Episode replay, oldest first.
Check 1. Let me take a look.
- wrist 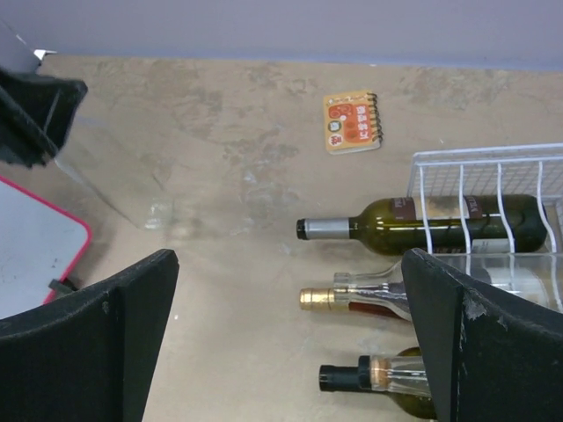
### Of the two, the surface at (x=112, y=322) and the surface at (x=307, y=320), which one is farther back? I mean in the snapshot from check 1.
the surface at (x=307, y=320)

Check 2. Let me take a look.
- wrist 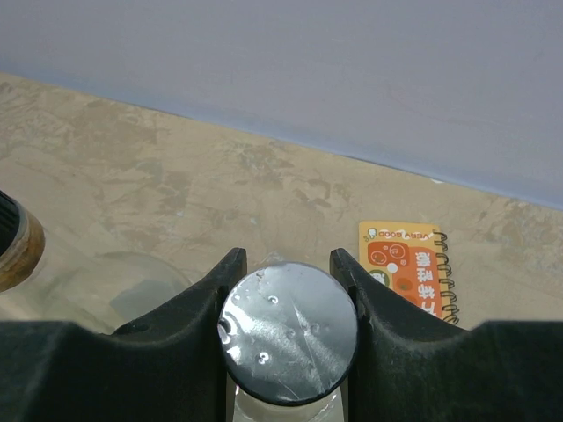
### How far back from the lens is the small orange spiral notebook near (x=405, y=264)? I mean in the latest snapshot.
about 35.2 cm

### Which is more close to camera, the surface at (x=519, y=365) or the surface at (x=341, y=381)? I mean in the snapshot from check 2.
the surface at (x=519, y=365)

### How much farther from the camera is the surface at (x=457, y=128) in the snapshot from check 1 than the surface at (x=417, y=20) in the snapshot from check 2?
28.3 cm

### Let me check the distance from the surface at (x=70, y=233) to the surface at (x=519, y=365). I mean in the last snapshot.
about 42.3 cm

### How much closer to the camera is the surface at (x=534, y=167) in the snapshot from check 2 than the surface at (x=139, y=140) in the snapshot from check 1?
32.4 cm

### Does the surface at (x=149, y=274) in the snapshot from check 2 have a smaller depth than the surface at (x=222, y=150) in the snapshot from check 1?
yes

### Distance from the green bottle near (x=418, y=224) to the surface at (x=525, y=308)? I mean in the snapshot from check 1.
about 37.3 cm

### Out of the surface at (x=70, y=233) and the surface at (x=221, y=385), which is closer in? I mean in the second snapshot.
the surface at (x=221, y=385)

